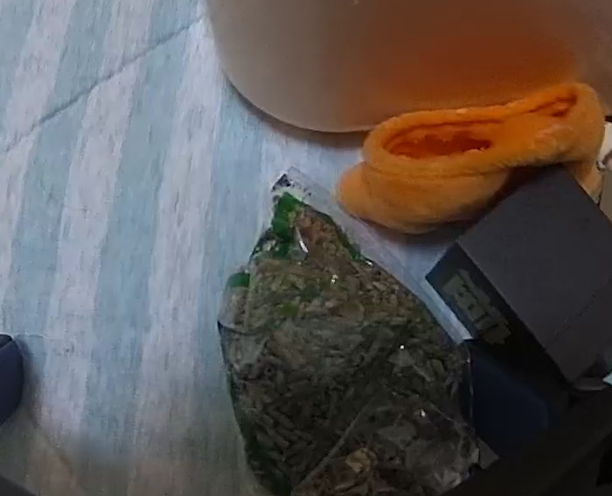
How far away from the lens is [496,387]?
4.53 inches

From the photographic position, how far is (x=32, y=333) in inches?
5.41

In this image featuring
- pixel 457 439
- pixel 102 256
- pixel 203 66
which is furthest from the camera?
pixel 203 66

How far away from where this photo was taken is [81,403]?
0.435 ft

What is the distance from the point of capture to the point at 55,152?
6.12 inches

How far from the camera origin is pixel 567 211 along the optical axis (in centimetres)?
12.9

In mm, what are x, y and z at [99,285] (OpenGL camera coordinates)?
(-47, -9, -143)

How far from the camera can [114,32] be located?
0.171m

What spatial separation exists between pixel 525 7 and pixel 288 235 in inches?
2.61

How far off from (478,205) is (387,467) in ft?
0.179

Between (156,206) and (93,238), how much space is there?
0.055ft

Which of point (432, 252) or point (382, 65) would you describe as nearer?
point (382, 65)

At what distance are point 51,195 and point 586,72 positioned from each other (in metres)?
0.132

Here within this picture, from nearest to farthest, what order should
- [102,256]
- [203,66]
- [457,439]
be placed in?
[457,439], [102,256], [203,66]

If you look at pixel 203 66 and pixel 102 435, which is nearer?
pixel 102 435

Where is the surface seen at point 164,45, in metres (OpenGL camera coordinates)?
(-0.039, 0.056, -0.171)

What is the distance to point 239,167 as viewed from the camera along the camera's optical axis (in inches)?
6.23

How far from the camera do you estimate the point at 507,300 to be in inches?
4.79

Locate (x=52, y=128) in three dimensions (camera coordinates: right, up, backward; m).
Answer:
(-0.066, 0.030, -0.158)

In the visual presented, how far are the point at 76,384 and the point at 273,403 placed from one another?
0.046 m

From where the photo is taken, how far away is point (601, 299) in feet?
0.402
